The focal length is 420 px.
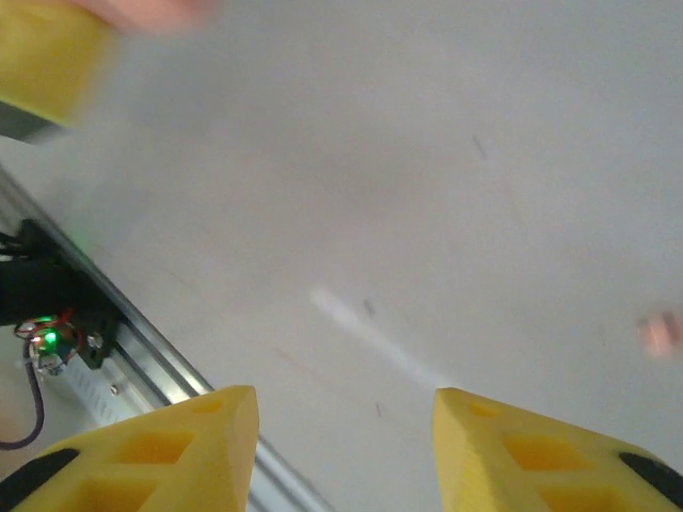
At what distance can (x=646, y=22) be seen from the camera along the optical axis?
0.616 ft

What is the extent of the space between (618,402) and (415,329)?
4.10 inches

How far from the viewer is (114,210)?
1.288ft

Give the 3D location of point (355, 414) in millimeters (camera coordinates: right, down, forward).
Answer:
(11, 102, 268)

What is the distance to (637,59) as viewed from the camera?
189mm

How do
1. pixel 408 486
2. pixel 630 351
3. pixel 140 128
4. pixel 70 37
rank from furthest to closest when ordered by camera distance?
pixel 140 128 → pixel 408 486 → pixel 630 351 → pixel 70 37

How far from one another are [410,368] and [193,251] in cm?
19.7

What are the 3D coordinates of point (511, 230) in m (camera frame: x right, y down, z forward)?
(0.090, -0.013, 0.218)

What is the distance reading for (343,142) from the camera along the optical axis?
268mm

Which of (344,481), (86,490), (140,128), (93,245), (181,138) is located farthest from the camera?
(93,245)

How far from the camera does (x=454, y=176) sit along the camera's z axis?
0.233m

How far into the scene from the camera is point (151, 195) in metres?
0.365

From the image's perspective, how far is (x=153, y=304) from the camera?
0.368 metres

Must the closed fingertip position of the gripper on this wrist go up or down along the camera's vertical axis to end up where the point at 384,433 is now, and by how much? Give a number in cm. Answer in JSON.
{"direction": "down", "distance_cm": 7.6}

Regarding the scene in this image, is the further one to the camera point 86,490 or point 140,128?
point 140,128

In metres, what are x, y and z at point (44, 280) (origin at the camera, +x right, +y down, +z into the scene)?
(-0.284, 0.023, 0.399)

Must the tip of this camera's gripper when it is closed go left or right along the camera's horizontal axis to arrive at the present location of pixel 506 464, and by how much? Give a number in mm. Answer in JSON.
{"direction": "right", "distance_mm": 23}

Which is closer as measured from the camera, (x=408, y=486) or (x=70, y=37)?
(x=70, y=37)

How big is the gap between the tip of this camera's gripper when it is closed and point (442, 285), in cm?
15.5

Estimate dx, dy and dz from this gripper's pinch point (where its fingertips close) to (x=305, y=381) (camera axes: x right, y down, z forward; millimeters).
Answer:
(-24, 52, 193)

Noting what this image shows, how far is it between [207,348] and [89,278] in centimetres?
17.1

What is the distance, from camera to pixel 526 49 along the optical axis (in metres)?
0.212

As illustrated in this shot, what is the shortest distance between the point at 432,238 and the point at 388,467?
0.144 metres

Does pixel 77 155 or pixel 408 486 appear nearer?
pixel 408 486

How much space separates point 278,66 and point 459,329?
0.698 ft

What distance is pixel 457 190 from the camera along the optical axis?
9.13 inches

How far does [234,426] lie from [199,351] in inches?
11.22
